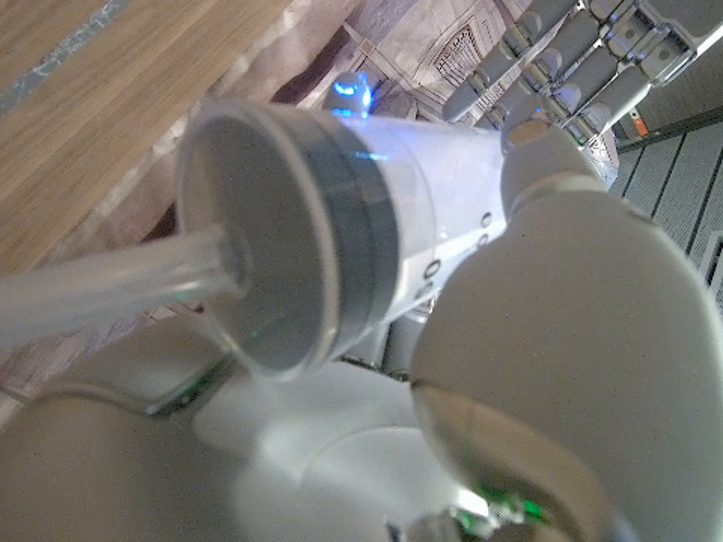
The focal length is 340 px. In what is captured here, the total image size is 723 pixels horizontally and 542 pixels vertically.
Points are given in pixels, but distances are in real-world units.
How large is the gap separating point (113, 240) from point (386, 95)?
52.2 centimetres

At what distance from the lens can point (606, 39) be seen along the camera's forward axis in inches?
7.05

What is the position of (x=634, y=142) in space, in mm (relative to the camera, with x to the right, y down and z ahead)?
(1617, -701, 1896)

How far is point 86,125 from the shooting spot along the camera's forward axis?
1.210ft

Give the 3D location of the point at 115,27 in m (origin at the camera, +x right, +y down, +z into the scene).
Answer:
(-0.209, -0.191, 0.311)

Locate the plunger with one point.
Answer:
[64, 294]

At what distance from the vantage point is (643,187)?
166.1 centimetres

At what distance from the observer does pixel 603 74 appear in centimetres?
18.3

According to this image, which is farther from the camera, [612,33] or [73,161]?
[73,161]

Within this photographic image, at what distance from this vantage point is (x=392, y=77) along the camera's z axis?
0.699 metres

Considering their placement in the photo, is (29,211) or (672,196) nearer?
(29,211)

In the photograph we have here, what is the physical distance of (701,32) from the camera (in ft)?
0.525

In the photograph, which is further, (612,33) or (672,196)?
(672,196)

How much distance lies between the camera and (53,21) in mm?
259

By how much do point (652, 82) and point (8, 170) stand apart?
0.488 meters

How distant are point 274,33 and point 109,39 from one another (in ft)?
1.148

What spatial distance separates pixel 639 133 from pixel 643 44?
232.2 centimetres

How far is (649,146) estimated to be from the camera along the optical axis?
5.845ft
